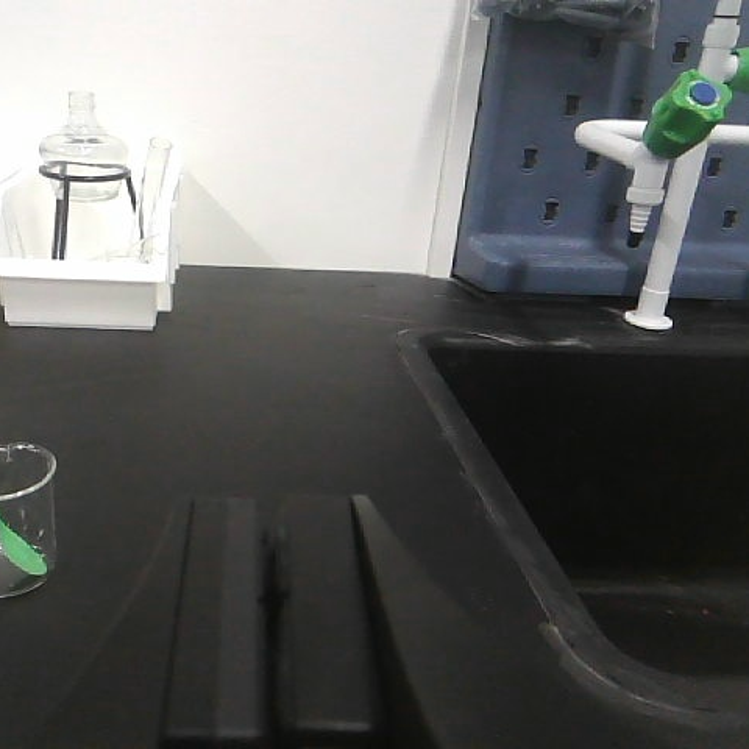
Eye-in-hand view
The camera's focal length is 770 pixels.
How wide is the green-knobbed tap, so I know how far to open the claw?
That'd be about 0.039 m.
Could you estimate how far the green-knobbed tap is from the camera?
About 0.497 m.
What's the range from the camera to the sink?
0.759 m from the camera.
What's the length of the vector from the green-knobbed tap to the sink?
Somewhere around 0.384 m.
